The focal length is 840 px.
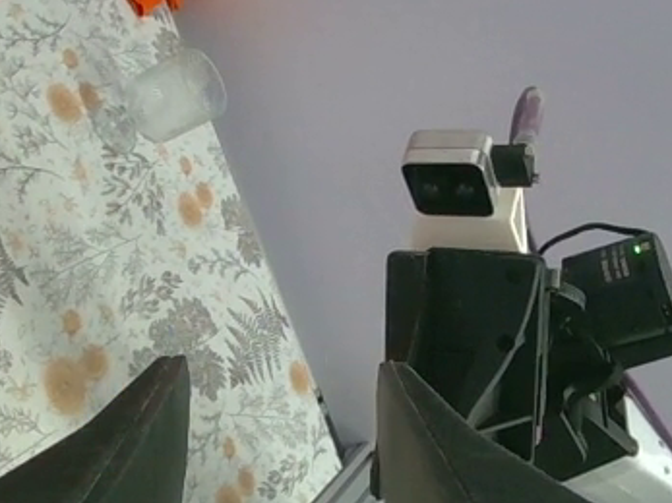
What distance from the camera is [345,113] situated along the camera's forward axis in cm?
100.3

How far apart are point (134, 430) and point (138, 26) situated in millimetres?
872

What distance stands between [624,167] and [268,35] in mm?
444

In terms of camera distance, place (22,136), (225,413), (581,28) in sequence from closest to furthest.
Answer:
(22,136)
(225,413)
(581,28)

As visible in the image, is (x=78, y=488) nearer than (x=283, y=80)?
Yes

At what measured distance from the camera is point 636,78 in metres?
0.88

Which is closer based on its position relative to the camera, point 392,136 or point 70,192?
point 70,192

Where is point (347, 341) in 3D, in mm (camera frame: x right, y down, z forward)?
(13, 115, 1062)

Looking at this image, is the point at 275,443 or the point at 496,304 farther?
the point at 275,443

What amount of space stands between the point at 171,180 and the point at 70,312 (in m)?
0.23

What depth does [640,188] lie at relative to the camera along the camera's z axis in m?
0.90

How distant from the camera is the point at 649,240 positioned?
1.497ft

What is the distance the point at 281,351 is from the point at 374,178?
0.768ft

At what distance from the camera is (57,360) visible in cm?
65.3

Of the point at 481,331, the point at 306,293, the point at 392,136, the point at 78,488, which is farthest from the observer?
the point at 306,293

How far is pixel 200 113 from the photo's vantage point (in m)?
0.78

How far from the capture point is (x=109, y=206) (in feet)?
2.53

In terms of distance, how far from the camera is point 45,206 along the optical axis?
695mm

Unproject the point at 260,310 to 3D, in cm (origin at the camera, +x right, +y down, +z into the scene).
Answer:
(-8.7, 6.8, 94.8)

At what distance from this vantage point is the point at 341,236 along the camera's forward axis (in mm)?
1035

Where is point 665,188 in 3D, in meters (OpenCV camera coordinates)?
(0.344, -0.066, 0.888)

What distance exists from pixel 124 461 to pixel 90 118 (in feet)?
2.42

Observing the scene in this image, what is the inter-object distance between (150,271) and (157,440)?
705mm
